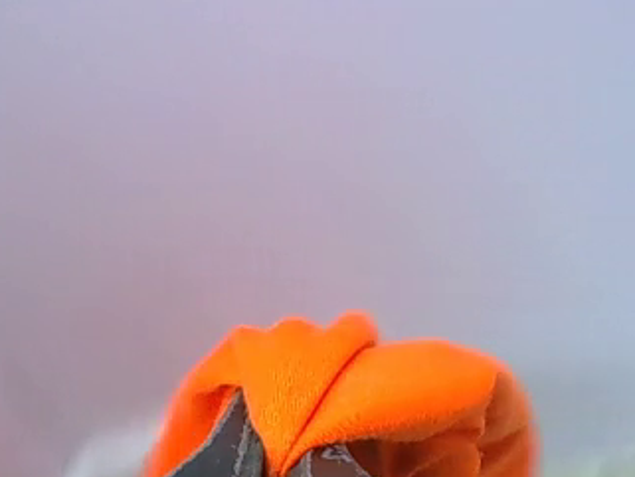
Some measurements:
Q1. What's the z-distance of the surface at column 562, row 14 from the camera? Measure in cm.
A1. 35.7 cm

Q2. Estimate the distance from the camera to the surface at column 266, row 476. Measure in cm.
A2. 9.9 cm

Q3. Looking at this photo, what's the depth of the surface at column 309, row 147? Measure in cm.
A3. 39.9 cm

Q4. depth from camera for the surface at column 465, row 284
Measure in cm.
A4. 48.0 cm

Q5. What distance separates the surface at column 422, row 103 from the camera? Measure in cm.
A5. 38.5 cm

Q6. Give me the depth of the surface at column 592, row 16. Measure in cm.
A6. 35.8 cm

